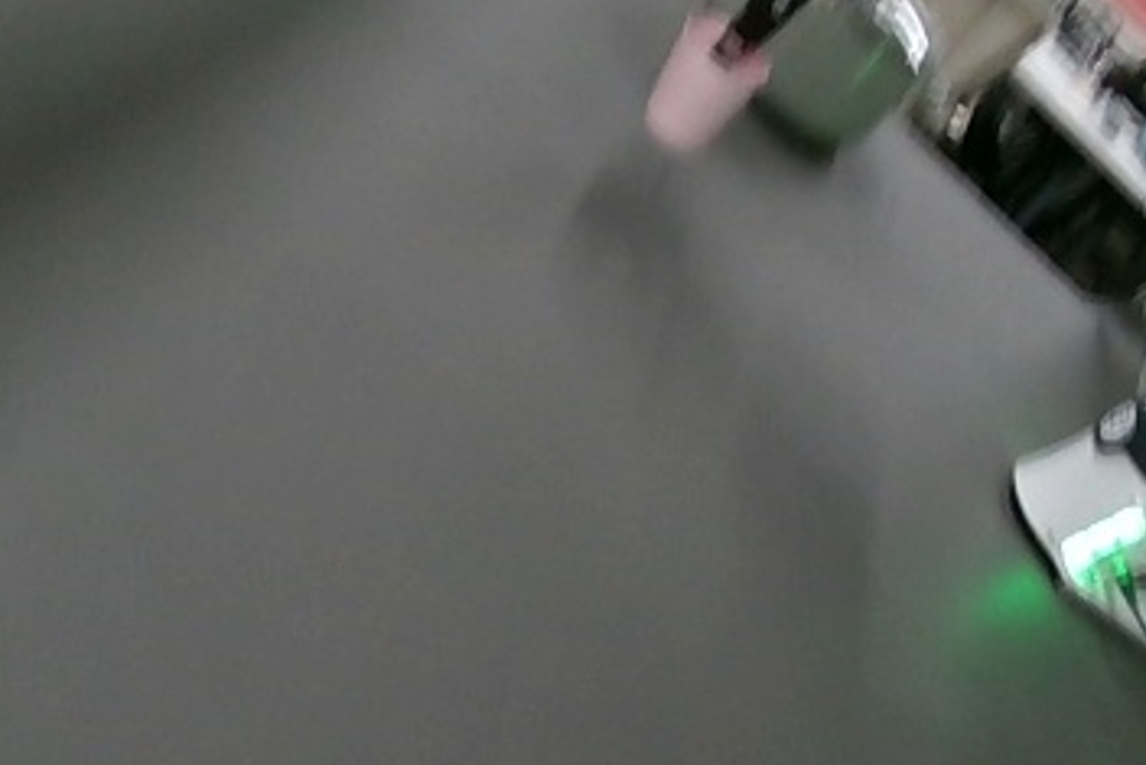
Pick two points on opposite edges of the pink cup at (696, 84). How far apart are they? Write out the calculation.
Actual size ~ 7.3 cm
Opposite edges: (667, 58), (730, 115)
Size in pixels = sqrt((730 - 667)**2 + (115 - 58)**2) = 85 px
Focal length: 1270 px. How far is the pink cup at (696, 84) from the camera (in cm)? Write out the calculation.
Depth = focal length * actual size / size in pixels = 1270 * 7.3 / 85 = 109.1 cm
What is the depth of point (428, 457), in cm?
69.8
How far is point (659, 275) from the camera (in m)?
0.986
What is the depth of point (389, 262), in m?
0.778
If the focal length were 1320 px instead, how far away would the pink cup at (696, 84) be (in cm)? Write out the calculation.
Depth = focal length * actual size / size in pixels = 1320 * 7.3 / 85 = 113.4 cm
